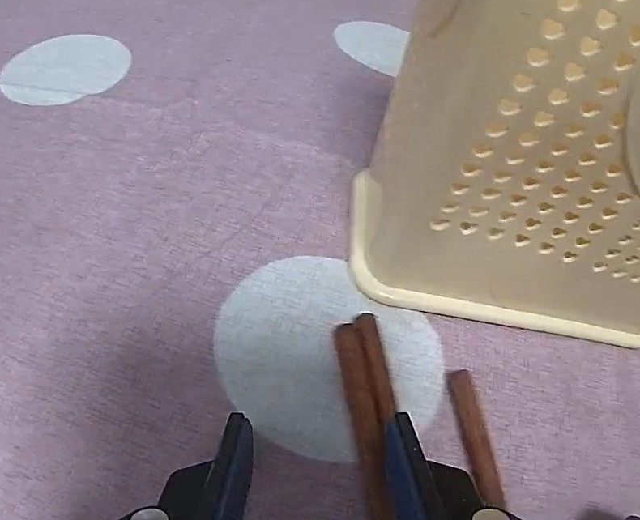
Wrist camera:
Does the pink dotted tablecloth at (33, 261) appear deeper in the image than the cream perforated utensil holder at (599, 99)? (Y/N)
Y

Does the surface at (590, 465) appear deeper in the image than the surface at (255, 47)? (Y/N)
N

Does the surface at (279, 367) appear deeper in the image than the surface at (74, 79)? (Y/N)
N

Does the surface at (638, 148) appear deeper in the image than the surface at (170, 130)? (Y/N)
N

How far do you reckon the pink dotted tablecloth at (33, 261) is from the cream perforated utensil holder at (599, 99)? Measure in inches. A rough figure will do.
7

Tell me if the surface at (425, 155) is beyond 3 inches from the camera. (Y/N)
Y

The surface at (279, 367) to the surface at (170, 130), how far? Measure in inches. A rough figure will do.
4

